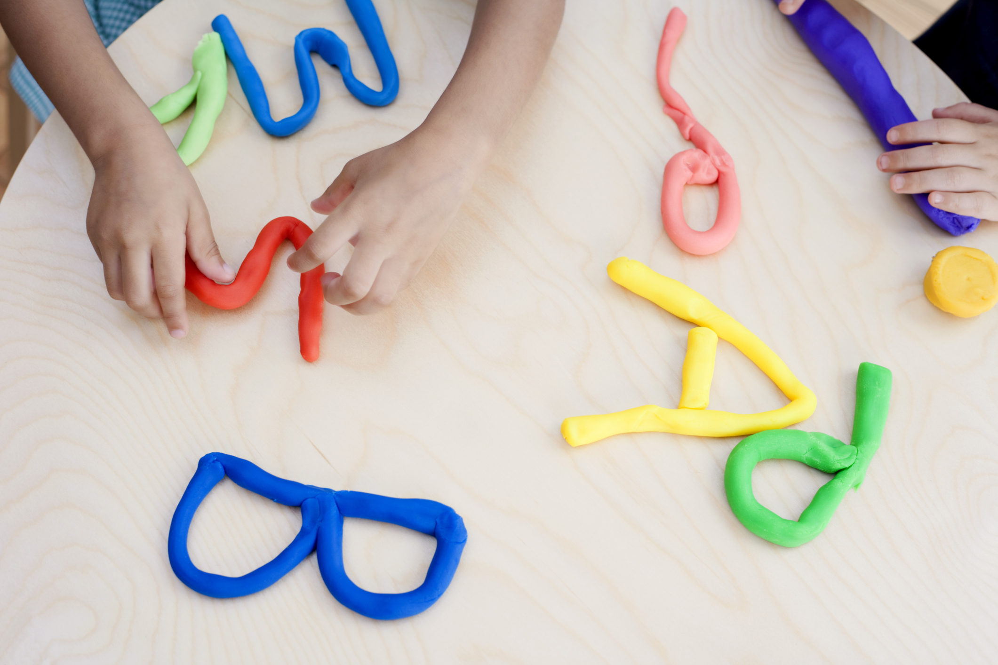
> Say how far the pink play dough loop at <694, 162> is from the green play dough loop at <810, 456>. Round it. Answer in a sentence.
Between the pink play dough loop at <694, 162> and the green play dough loop at <810, 456>, the distance is 20 cm.
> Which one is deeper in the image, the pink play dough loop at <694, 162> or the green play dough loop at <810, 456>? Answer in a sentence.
Comparing how far the green play dough loop at <810, 456> and the pink play dough loop at <694, 162> are from the camera, the farther is the pink play dough loop.
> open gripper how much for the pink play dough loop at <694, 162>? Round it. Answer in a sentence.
A gripper closing on the pink play dough loop at <694, 162> needs an opening of about 4 cm.
